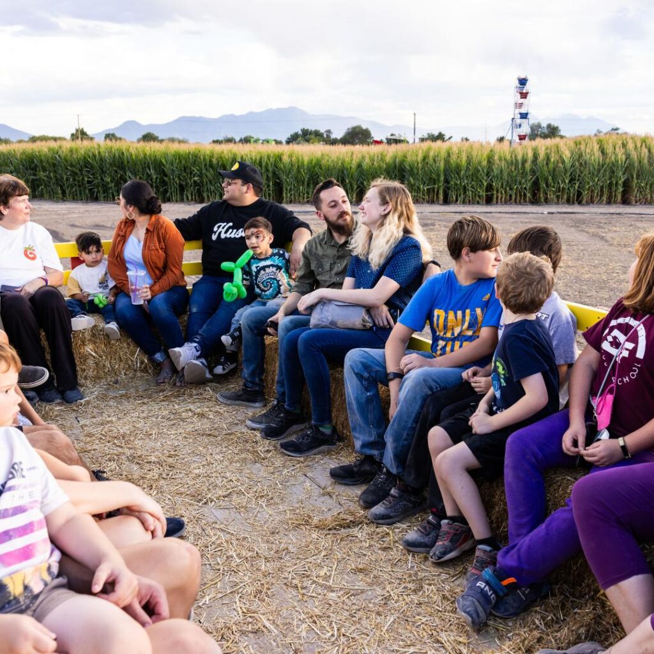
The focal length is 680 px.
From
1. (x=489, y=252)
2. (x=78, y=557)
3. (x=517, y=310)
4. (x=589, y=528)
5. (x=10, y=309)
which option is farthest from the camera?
(x=10, y=309)

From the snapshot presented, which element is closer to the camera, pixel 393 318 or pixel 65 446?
pixel 65 446

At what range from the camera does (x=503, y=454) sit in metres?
2.66

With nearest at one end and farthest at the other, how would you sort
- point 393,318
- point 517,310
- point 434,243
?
1. point 517,310
2. point 393,318
3. point 434,243

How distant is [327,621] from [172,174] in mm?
16604

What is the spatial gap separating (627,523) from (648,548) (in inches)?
8.6

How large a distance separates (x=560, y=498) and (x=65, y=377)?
347cm

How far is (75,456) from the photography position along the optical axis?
2.44 metres

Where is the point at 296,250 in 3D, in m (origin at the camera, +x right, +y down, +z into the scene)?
(-0.21, -0.53, 4.75)

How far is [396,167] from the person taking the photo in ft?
55.8

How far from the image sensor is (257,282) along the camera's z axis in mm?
4844

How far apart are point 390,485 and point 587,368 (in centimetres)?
110

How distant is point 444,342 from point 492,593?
124 centimetres

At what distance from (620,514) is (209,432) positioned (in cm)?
264

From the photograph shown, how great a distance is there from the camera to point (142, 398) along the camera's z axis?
4762 mm

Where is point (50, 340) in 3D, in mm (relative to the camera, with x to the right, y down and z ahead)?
(-1892, 90, 4656)

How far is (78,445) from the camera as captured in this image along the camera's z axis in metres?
4.00

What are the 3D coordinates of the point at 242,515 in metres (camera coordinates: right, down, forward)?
(-0.40, 0.89, 3.20)

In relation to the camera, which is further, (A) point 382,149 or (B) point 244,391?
(A) point 382,149

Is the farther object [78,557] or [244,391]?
[244,391]

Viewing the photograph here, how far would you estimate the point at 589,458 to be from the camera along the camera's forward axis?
7.77ft

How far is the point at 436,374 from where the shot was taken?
121 inches

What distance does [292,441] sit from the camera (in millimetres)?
3850
